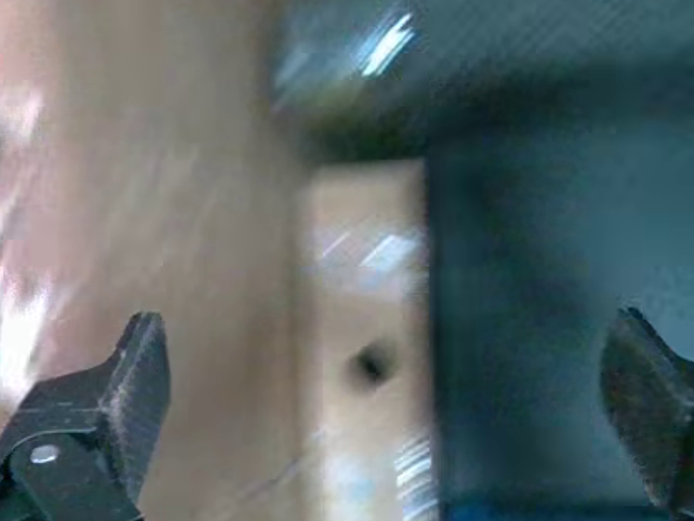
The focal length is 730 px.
Prompt: What is the distance between the camera and the cardboard box located at (371, 395)? Tell me briefly.
Response: Around 317 mm.

Prompt: how far is the cardboard box located at (371, 395) from the surface at (438, 245) in real life
Tell me briefly.
Response: Roughly 72 mm.

Prompt: How far is it from the surface at (468, 347) over to the surface at (425, 426)? Tell me briefly.
Response: Roughly 40 mm in a straight line.

Prompt: Range to the surface at (425, 426)? Answer in a sentence.
Response: It's 313 mm away.

